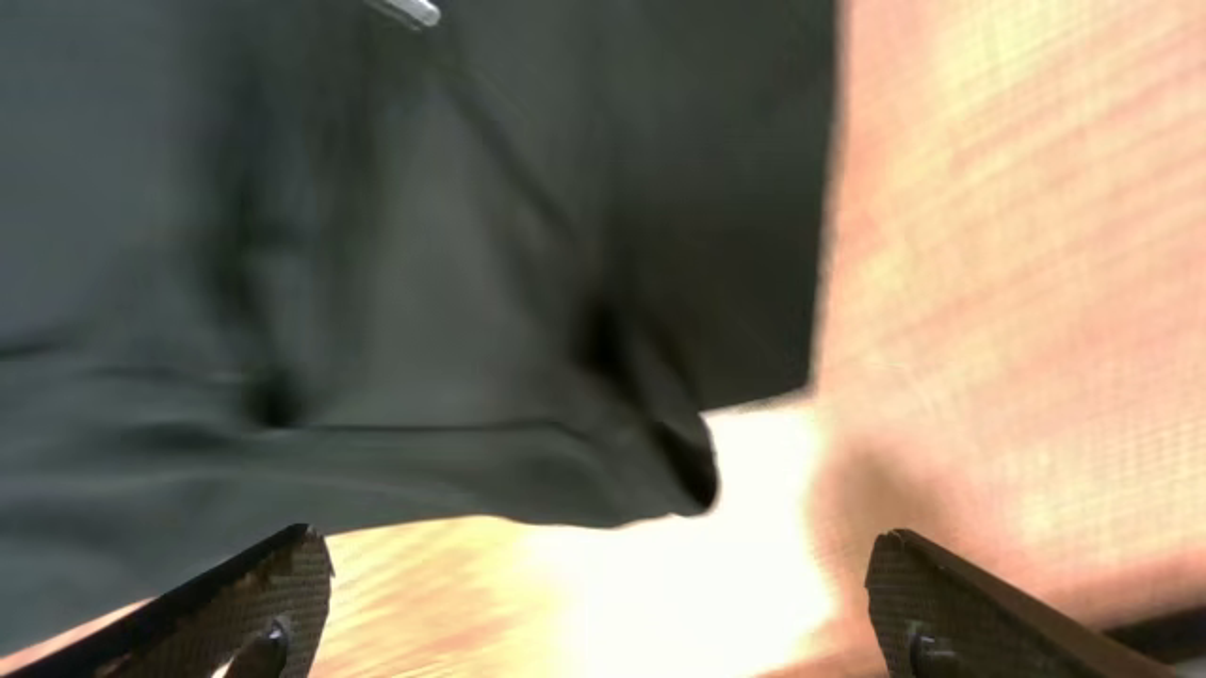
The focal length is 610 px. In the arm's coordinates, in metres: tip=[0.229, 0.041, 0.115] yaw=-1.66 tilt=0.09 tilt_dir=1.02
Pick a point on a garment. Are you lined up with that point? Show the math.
Garment: at (407, 257)
Where the gripper would land: (629, 303)
Error right in the picture ≈ -0.076 m
Error up in the picture ≈ 0.015 m
Picture right, in the arm's axes = (cos(yaw), sin(yaw)) = (cos(-1.66), sin(-1.66)) = (-0.089, -0.996)
Picture up, in the arm's axes = (-sin(yaw), cos(yaw)) = (0.996, -0.089)
Move = error right * picture right + error up * picture up = -0.076 * (-0.089, -0.996) + 0.015 * (0.996, -0.089) = (0.022, 0.074) m
Goal = tip + move = (0.229, 0.041) + (0.022, 0.074) = (0.251, 0.115) m
Distance to move = sqrt(0.022^2 + 0.074^2) = 0.077 m
Lined up (within 0.02 m)? 0.077 >= 0.02, so no
